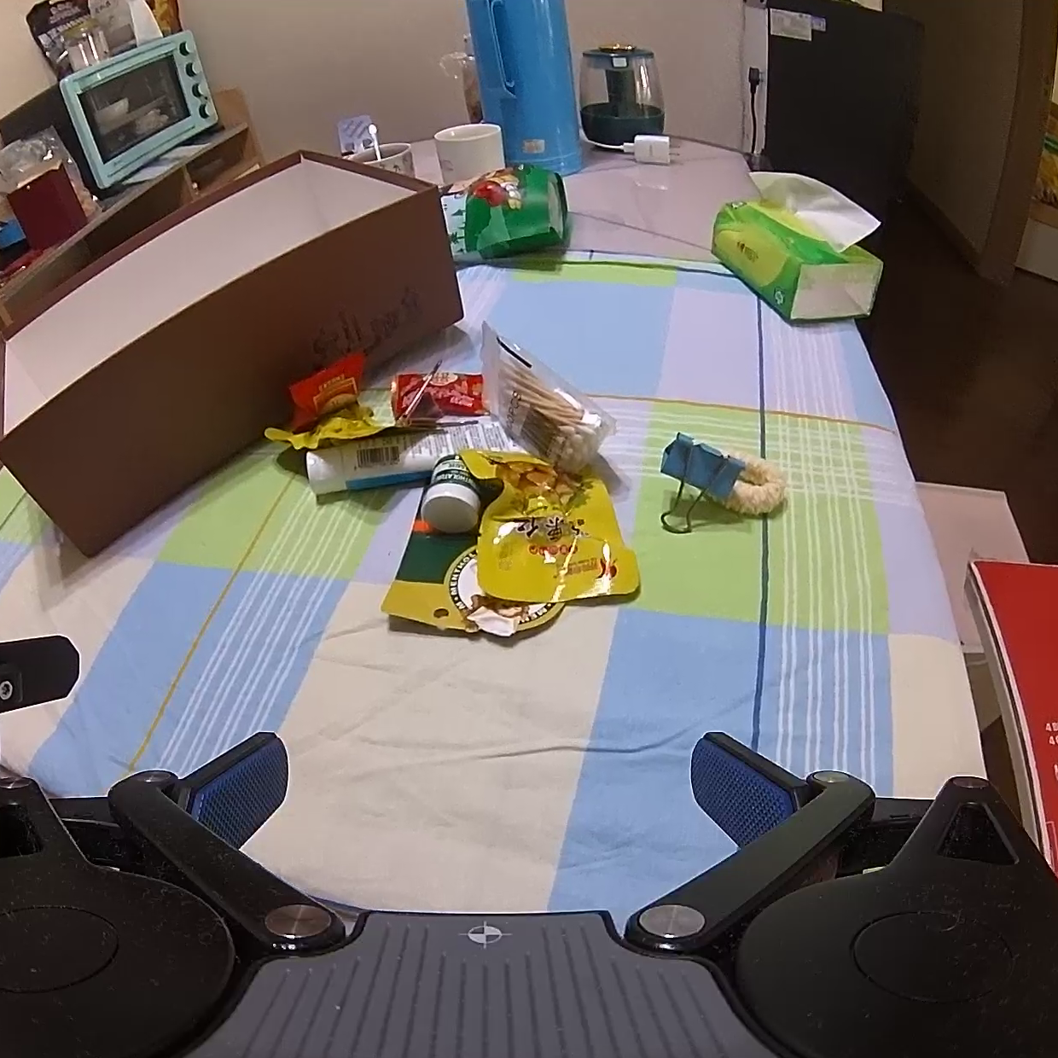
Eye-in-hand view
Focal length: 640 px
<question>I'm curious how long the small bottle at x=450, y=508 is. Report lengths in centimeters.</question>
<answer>4.4 centimeters.</answer>
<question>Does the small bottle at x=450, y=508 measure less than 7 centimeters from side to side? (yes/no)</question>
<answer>Yes.</answer>
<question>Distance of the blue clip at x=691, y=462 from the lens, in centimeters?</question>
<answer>32.0 centimeters.</answer>
